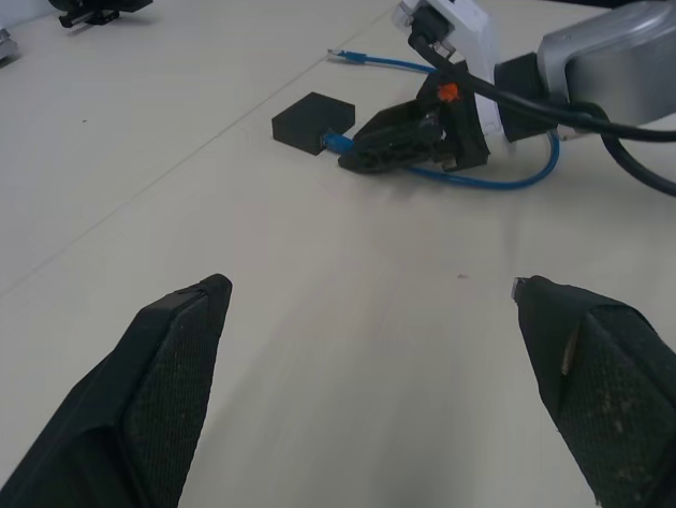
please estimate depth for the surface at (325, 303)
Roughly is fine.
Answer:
Roughly 0.22 metres.
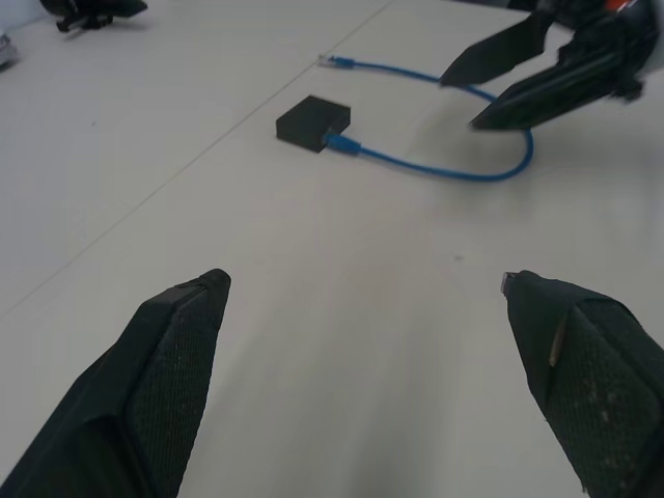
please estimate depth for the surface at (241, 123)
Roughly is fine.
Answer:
Roughly 0.36 metres.
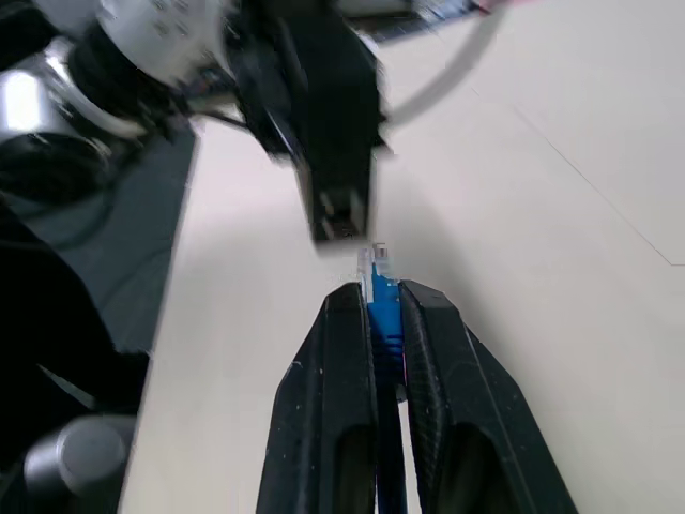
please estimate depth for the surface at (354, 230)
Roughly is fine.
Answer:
Roughly 0.15 metres.
